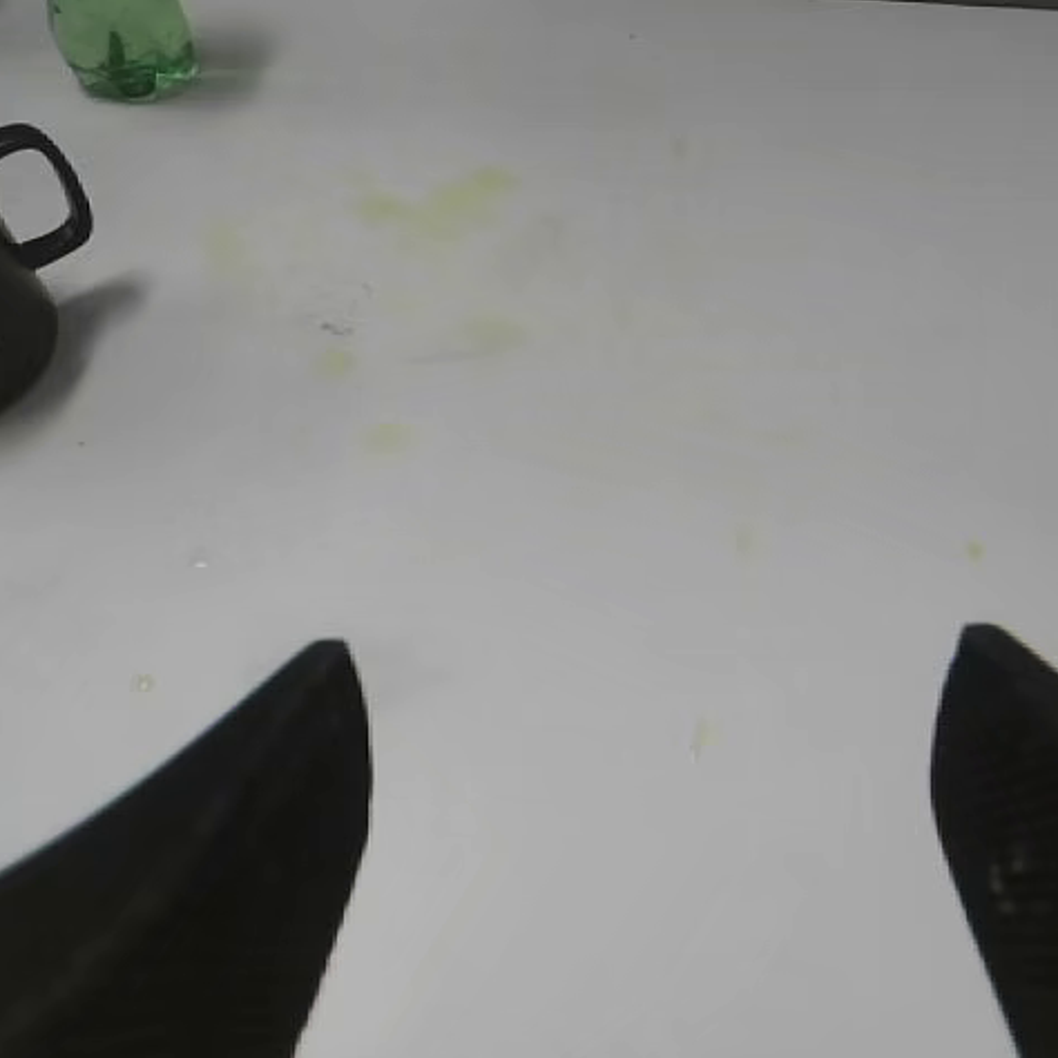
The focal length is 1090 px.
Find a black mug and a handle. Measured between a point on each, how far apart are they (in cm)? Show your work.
Black mug: pixel (3, 309), depth ≈ 39.0 cm
Handle: pixel (3, 141), depth ≈ 38.8 cm
Offset in the image plane ≈ 5.8 cm
Depth offset = 39.0 − 38.8 = 0.2 cm
Total distance = √(offset in the image plane² + depth offset²) = √(5.8² + 0.2²) = 5.8 cm
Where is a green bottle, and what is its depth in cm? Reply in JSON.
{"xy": [126, 45], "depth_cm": 51.8}
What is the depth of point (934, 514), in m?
0.396
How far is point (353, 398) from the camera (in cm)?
41.9
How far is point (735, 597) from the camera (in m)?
0.371
